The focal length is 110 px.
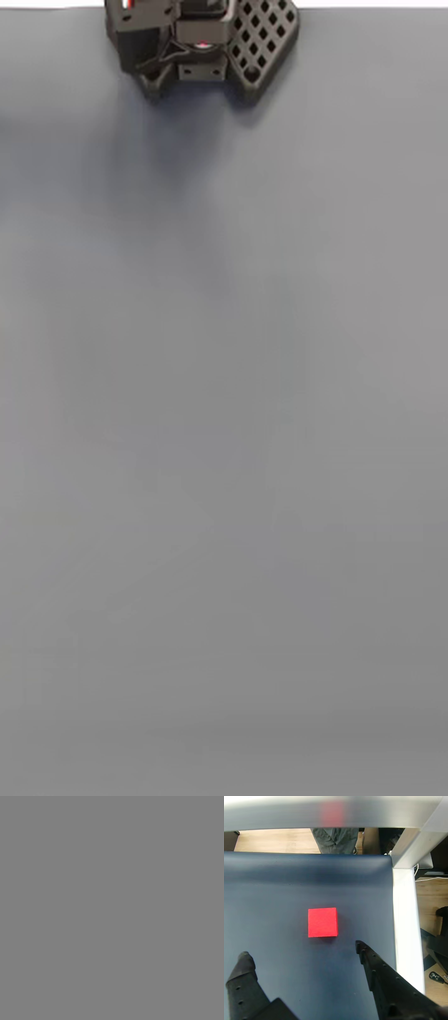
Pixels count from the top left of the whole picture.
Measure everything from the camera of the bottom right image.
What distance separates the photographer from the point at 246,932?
18.3 centimetres

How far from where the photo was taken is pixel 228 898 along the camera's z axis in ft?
0.625

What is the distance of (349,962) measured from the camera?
171 millimetres

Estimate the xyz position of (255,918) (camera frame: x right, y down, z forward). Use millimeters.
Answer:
(-131, 17, 185)

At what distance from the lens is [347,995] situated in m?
0.164

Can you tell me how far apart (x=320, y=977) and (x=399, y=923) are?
0.144 metres

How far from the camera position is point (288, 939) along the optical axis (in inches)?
7.02

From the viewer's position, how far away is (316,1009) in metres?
0.163

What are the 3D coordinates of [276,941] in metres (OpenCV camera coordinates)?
(-0.093, 0.053, 0.179)

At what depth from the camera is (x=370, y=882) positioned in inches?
7.29

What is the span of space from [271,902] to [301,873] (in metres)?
0.067

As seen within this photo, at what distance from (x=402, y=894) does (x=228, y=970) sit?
297 millimetres

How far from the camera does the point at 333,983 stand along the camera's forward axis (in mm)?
167

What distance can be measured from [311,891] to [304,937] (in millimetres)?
75
